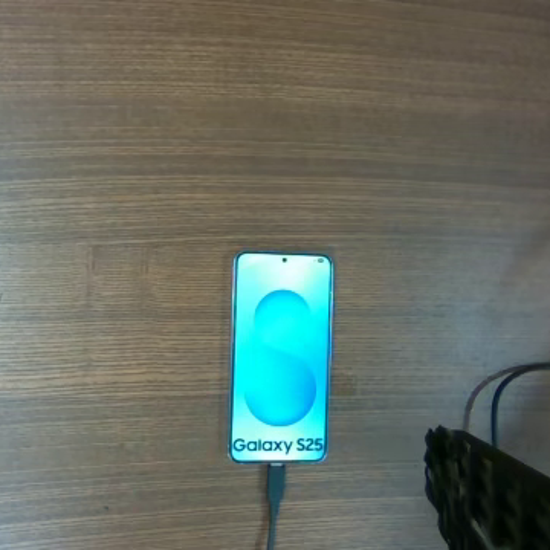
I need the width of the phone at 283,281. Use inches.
I'd put it at 2.7 inches.
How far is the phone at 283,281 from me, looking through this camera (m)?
Close to 0.347 metres.
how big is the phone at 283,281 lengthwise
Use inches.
About 5.7 inches.
